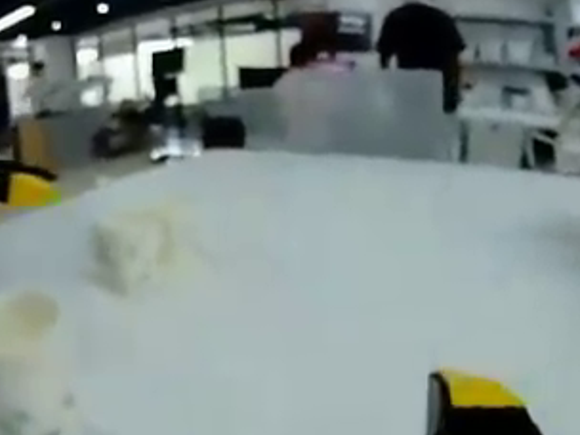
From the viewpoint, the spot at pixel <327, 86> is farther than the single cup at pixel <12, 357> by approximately 1024 mm.
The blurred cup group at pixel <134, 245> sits 390 mm from the camera.
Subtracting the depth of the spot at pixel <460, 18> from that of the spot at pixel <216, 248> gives -3628 mm.
